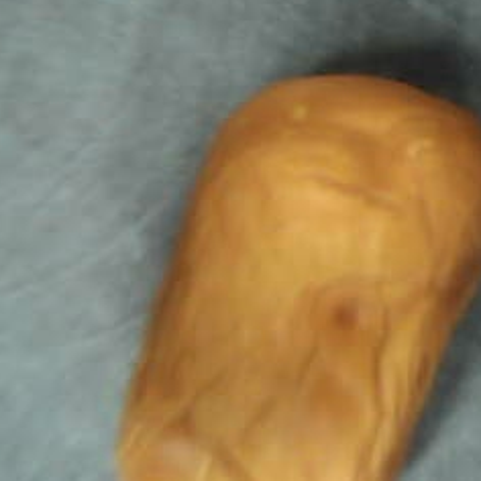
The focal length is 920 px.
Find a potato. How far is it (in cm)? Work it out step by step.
Position in the image: (341, 221)
Edge pixels: (164, 279), (429, 385)
Apparent size = √((429 - 164)² + (385 - 279)²) = 285 px
Physical size ≈ 4.3 cm
Distance from the camera = focal length · physical size / apparent size = 920 · 4.3 / 285 = 13.9 cm
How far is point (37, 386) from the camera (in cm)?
19.6
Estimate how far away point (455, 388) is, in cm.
17.9
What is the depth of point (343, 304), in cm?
13.0
